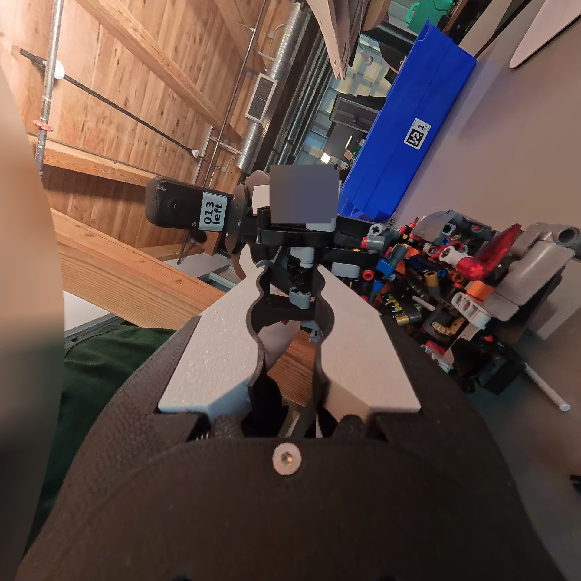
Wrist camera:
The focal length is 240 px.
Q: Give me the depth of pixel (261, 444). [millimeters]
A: approximately 52 millimeters
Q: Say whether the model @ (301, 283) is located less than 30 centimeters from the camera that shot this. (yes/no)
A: yes
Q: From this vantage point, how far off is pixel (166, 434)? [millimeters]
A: approximately 57 millimeters
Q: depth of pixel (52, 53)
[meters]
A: approximately 1.579 meters
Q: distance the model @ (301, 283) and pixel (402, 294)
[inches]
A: approximately 2.7 inches
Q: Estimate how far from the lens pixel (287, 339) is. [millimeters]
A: approximately 425 millimeters
